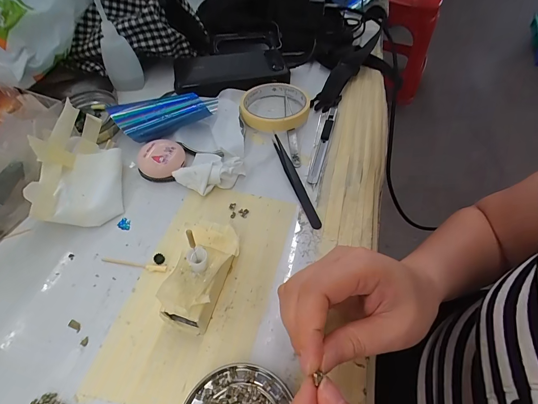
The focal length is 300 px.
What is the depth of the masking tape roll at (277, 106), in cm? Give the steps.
Edges: (239, 107), (310, 107)
Physical size across the view ≈ 9.0 cm
Apparent size = 310 - 239 = 71 px
Distance from the camera = focal length × physical size / apparent size = 300 × 9.0 / 71 = 38.0 cm
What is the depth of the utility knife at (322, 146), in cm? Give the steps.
Edges: (332, 107), (311, 186)
Physical size across the view ≈ 9.8 cm
Apparent size = √((332 - 311)² + (186 - 107)²) = 82 px
Distance from the camera = focal length × physical size / apparent size = 300 × 9.8 / 82 = 35.9 cm
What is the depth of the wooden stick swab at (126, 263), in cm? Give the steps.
Edges: (102, 260), (166, 268)
Physical size across the view ≈ 5.7 cm
Apparent size = √((166 - 102)² + (268 - 260)²) = 64 px
Distance from the camera = focal length × physical size / apparent size = 300 × 5.7 / 64 = 26.7 cm
